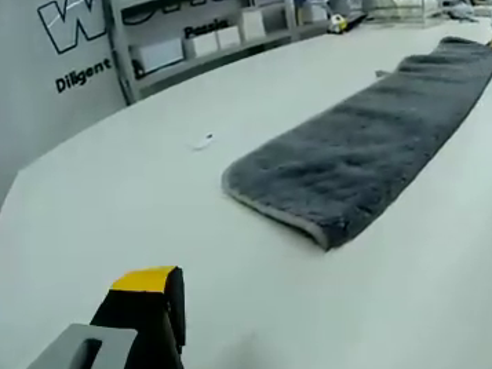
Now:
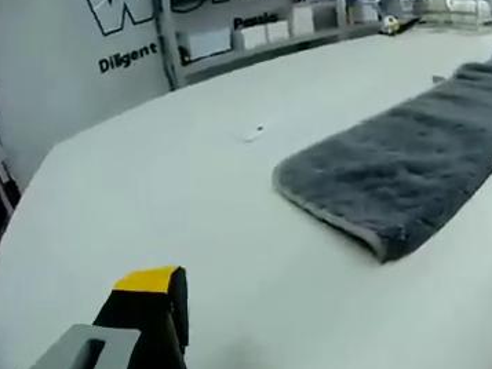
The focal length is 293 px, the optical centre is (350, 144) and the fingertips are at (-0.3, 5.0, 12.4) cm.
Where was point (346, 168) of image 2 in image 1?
[289, 166]
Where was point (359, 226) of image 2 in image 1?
[300, 218]
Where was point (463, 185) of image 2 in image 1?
[400, 173]
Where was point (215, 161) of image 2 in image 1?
[170, 171]
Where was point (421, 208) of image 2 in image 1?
[358, 197]
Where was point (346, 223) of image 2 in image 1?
[289, 217]
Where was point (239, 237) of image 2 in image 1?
[194, 238]
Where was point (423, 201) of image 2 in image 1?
[361, 190]
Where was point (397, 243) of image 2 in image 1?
[337, 230]
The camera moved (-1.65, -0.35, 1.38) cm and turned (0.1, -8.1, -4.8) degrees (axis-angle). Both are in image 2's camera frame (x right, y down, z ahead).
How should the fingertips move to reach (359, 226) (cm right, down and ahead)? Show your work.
Same point in image 1: (300, 218)
Lens distortion: too large to triangulate
Depth ≈ 19.3 cm
Right of the camera ≈ 0.6 cm
Down from the camera ≈ 5.6 cm
Offset = (right, down, depth) - fingertips = (0.6, 5.6, 19.3) - (-0.3, 5.0, 12.4) = (0.9, 0.6, 6.9) cm
Between the fingers? no
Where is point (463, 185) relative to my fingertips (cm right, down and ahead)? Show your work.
Same point in image 1: (400, 173)
Lens distortion: too large to triangulate
Depth ≈ 22.5 cm
Right of the camera ≈ 9.3 cm
Down from the camera ≈ 3.3 cm
Offset = (right, down, depth) - fingertips = (9.3, 3.3, 22.5) - (-0.3, 5.0, 12.4) = (9.6, -1.7, 10.1) cm
Between the fingers? no
